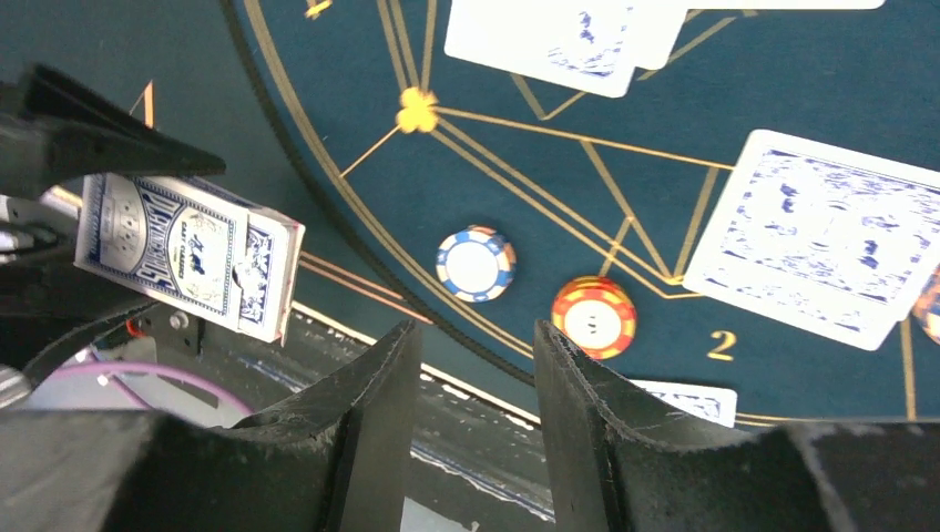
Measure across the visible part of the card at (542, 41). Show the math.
Actual span: about 8.7 cm
Endpoints: (447, 31), (629, 51)
Span in pixels = sqrt((629 - 447)^2 + (51 - 31)^2) = 183 px
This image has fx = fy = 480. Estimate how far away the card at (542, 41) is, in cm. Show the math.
Depth = focal length * actual span / span in pixels = 480 * 8.7 / 183 = 22.8 cm
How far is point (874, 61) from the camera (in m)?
0.18
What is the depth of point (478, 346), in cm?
29.4
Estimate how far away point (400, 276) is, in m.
0.30
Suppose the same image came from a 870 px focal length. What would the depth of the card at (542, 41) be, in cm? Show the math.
Depth = focal length * actual span / span in pixels = 870 * 8.7 / 183 = 41.4 cm
